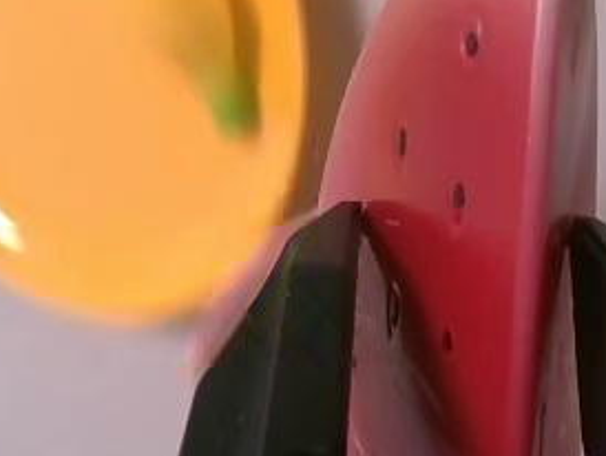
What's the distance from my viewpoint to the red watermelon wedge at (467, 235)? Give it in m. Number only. 0.106
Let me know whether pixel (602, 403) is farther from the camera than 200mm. nope
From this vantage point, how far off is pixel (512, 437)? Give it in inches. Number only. 3.9
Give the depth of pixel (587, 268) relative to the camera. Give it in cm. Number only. 11.0
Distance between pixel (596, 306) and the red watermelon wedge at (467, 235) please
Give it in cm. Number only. 1.9
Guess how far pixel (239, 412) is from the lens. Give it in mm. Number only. 89
